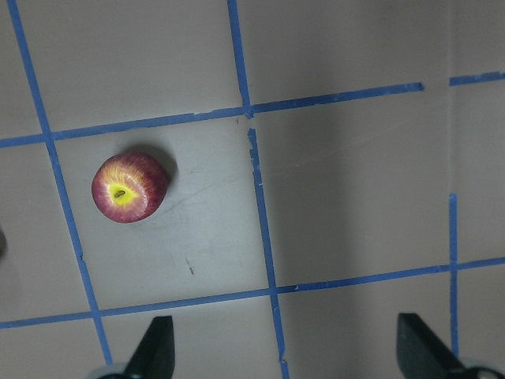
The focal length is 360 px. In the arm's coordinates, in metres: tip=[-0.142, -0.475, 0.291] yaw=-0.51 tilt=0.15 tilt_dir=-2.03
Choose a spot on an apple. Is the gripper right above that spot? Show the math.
Apple: pixel (130, 181)
Spot straight below the gripper: (262, 177)
Error right in the image ≈ -0.144 m
Error up in the image ≈ 0.008 m
Image right, in the arm's axes = (cos(yaw), sin(yaw)) = (cos(-0.51), sin(-0.51)) = (0.873, -0.488)
Image up, in the arm's axes = (-sin(yaw), cos(yaw)) = (0.488, 0.873)
Move = error right × image right + error up × image up = -0.144 × (0.873, -0.488) + 0.008 × (0.488, 0.873) = (-0.122, 0.077) m
New position = tip + move = (-0.142, -0.475) + (-0.122, 0.077) = (-0.264, -0.398) m
Length of the move = √((-0.122)² + 0.077²) = 0.144 m
Lined up (within 0.02 m)? 0.144 ≥ 0.02, so no
